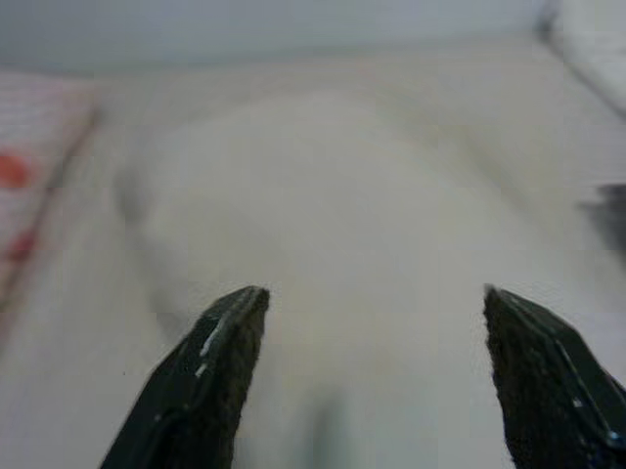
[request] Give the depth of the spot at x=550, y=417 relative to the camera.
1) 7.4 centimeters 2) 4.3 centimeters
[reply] 1)
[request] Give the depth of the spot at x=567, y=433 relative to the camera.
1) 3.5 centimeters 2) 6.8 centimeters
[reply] 2)
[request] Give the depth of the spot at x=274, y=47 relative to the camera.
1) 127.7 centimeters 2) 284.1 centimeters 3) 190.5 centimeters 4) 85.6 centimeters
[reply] 4)
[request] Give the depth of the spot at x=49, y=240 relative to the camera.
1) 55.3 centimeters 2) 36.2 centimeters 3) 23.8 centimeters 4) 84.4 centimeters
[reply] 1)
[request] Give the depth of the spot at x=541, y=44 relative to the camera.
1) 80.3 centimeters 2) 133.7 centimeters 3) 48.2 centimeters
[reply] 1)
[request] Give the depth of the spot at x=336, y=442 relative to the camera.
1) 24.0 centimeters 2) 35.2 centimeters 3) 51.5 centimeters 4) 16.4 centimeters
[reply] 1)
